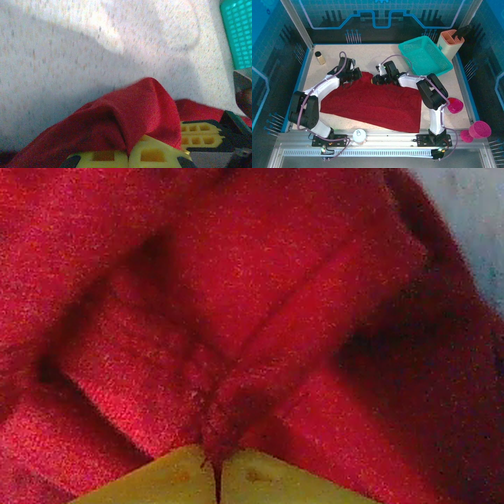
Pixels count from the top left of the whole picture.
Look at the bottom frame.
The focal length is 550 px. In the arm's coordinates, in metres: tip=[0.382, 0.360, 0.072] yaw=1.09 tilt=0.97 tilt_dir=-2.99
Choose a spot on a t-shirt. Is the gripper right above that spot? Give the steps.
T-shirt: pixel (224, 282)
Spot straight below the gripper: (378, 457)
Gap right in the picture: about 0.008 m (measured parallel to the ground, though from here the point appears left of the landing spot)
Gap up in the picture: about 0.031 m
Picture right, in the arm's axes = (cos(yaw), sin(yaw)) = (cos(1.09), sin(1.09)) = (0.462, 0.887)
Picture up, in the arm's axes = (-sin(yaw), cos(yaw)) = (-0.887, 0.462)
Move = gap right * picture right + gap up * picture up = 0.008 * (0.462, 0.887) + 0.031 * (-0.887, 0.462) = (-0.024, 0.021) m
New position = tip + move = (0.382, 0.360) + (-0.024, 0.021) = (0.358, 0.381) m
Distance to move = sqrt((-0.024)^2 + 0.021^2) = 0.032 m
Lined up (within 0.02 m)? 0.032 >= 0.02, so no
